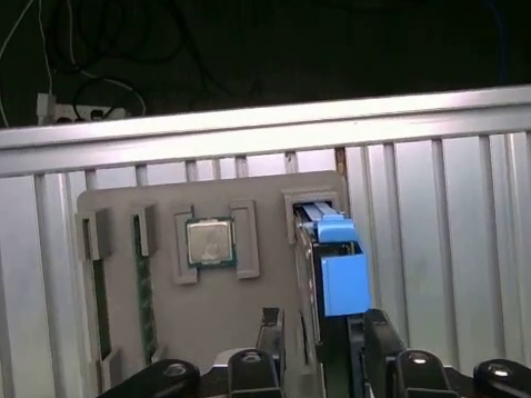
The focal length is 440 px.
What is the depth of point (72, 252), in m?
0.345
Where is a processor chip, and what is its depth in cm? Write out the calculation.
Location: (210, 246)
Opposite edges: (211, 219), (211, 266)
Apparent size = 266 - 219 = 47 px
True size ≈ 3.5 cm
Distance = focal length * true size / apparent size = 440 * 3.5 / 47 = 32.8 cm
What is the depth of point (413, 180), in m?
0.357
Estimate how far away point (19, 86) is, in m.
1.166
